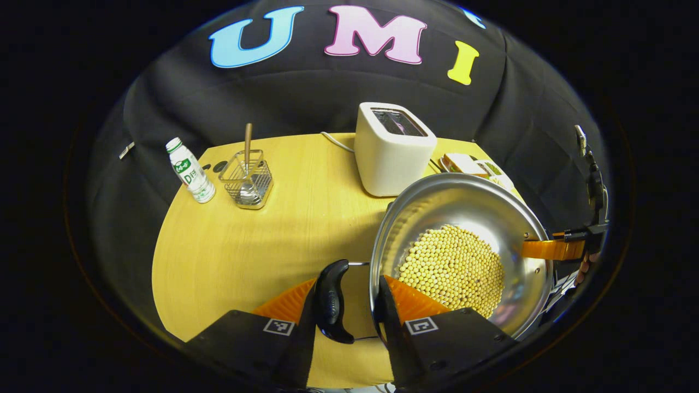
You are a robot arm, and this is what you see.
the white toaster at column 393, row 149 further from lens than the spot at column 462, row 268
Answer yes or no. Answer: Yes.
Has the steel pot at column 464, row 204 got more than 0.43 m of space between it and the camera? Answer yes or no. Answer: No.
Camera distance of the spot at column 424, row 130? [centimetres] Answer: 28.5 cm.
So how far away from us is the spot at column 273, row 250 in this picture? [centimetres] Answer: 29.2 cm.
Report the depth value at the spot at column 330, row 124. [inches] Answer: 24.4 in.
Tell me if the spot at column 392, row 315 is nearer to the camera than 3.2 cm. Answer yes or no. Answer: No.
